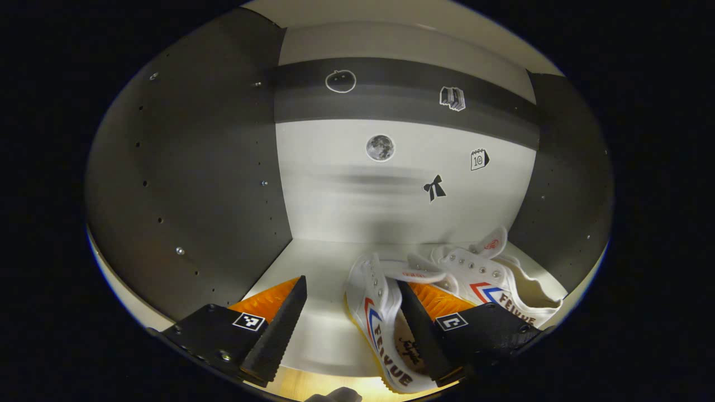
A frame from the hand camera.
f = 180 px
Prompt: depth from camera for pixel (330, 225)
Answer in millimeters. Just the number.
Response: 306

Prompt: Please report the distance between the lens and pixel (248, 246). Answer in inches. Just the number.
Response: 7.7

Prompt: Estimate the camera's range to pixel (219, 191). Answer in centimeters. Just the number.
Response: 14.6

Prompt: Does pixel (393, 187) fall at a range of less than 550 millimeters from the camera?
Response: yes

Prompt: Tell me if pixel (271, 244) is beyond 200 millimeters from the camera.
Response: yes

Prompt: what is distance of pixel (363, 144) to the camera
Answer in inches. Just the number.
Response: 9.3

